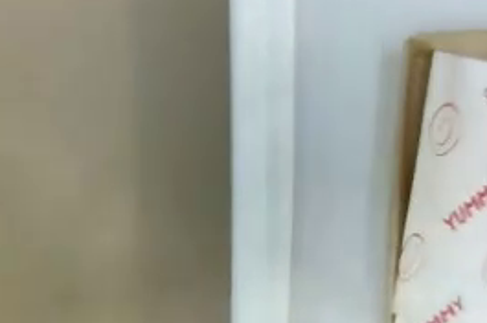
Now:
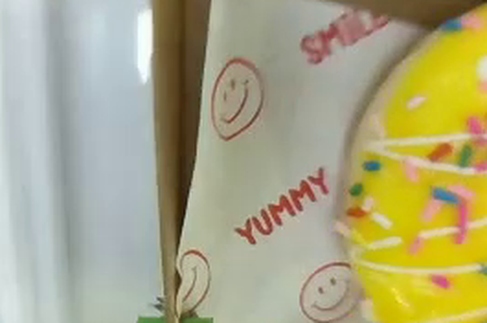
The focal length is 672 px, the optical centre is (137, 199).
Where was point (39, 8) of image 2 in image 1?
[293, 64]
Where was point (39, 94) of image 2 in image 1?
[291, 129]
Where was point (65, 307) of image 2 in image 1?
[293, 291]
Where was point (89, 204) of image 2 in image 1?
[314, 210]
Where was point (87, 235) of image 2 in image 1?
[311, 234]
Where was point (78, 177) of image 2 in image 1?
[308, 190]
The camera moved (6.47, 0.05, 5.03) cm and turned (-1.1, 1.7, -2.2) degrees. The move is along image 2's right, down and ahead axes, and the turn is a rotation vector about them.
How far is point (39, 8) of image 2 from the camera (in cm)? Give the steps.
In image 1: (293, 64)
Lens distortion: too large to triangulate
Depth ≈ 14.6 cm
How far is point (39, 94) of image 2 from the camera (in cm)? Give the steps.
In image 1: (291, 129)
Lens distortion: small
Corrected for the turn = (291, 129) rotated by (1.1, -1.7, 2.2) degrees = (273, 122)
Shift in x = 273 − 39 = 234 px
Pixels from centre = 273 − 137 = 136 px
Depth = (focal length × move right − pixels from centre × move ahead) / shift = (672 × 6.47 − 136 × 5.03) / 234 = (4347.84 − 684.08) / 234 = 3663.76 / 234 = 15.7 cm
